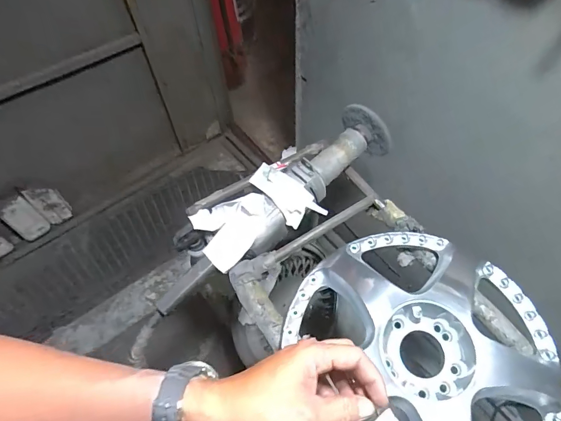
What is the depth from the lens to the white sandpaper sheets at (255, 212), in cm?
68.7
